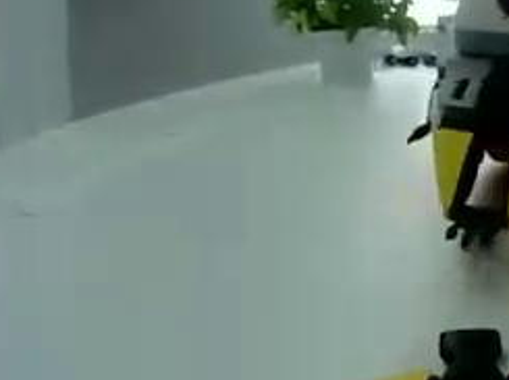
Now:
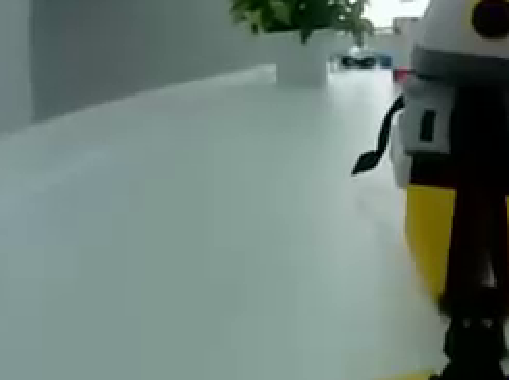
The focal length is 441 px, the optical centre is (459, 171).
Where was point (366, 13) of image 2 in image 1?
[410, 12]
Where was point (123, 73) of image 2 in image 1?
[163, 72]
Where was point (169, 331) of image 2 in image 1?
[241, 302]
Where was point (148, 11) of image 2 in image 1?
[187, 11]
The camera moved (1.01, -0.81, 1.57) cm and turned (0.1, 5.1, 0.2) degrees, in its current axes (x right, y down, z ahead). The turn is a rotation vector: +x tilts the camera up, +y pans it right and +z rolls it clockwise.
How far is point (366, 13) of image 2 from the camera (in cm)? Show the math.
Match in image 1: (410, 12)
Lens distortion: too large to triangulate
Estimated depth ≈ 103.5 cm
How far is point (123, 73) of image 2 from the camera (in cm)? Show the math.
Match in image 1: (163, 72)
Lens distortion: too large to triangulate
Estimated depth ≈ 234.6 cm
